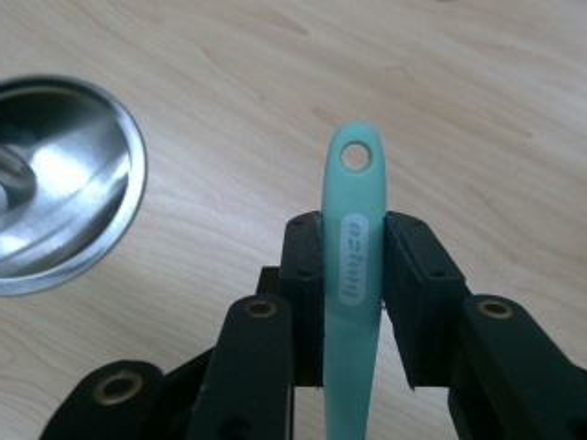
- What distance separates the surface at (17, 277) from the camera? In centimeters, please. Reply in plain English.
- That's 24.2 centimeters.
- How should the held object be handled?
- Keep a steady grip on both sides of the handle so it doesn't twist or slip.
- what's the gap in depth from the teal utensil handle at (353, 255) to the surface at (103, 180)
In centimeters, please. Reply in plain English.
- The surface at (103, 180) is 16.1 centimeters farther back.
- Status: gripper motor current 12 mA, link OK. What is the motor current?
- 12 mA
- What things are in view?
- A teal handle with a hole near its end, a black gripper, a shiny metal bowl-like object and a light wood-grain surface.
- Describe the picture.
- A black two-fingered gripper holds a teal handle above a light wood-grain surface, with a round shiny metal object partly visible at the left.
